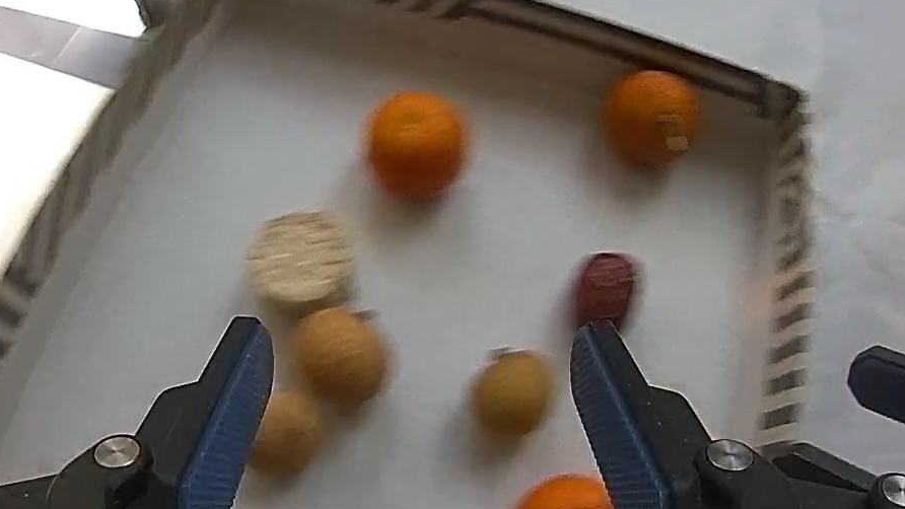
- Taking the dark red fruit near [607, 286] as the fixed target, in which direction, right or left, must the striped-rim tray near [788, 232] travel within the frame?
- left
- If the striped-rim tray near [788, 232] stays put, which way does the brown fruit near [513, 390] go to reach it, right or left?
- right
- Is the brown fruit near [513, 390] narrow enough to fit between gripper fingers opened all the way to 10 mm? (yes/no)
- no
